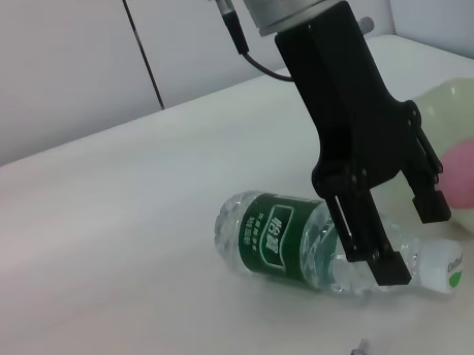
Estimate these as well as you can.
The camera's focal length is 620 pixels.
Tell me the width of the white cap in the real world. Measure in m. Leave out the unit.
0.027

